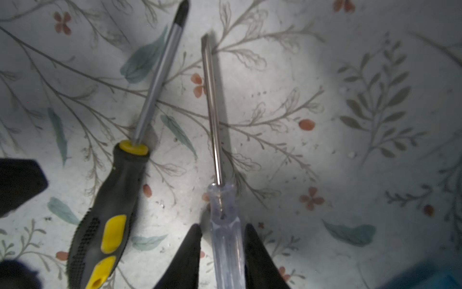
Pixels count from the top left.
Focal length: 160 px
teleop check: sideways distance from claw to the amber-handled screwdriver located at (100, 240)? 6.1 centimeters to the left
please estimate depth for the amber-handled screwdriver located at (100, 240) 8.2 centimeters
